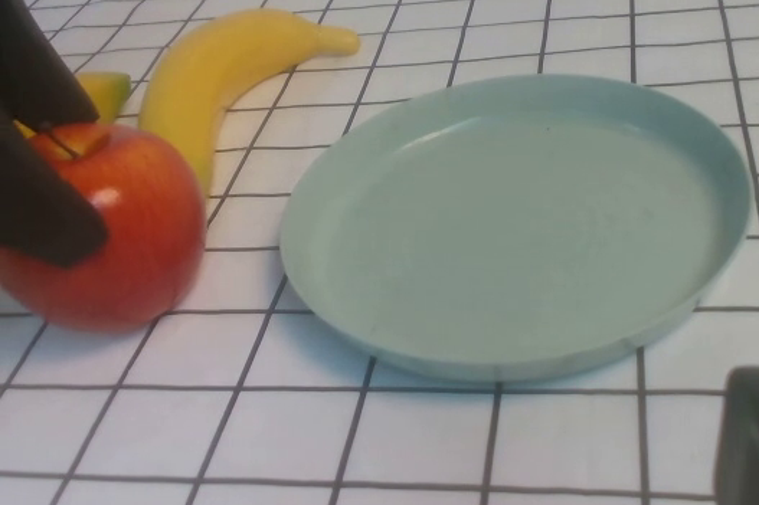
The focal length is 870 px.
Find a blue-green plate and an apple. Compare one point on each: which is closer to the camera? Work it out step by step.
Blue-green plate: pixel (520, 228), depth ≈ 36.7 cm
Apple: pixel (126, 170), depth ≈ 32.1 cm
Depths: 32.1 < 36.7
Answer: apple
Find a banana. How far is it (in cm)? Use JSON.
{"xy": [241, 48], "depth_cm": 46.6}
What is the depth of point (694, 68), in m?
0.453
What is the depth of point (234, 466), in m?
0.296
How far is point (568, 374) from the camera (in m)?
0.305
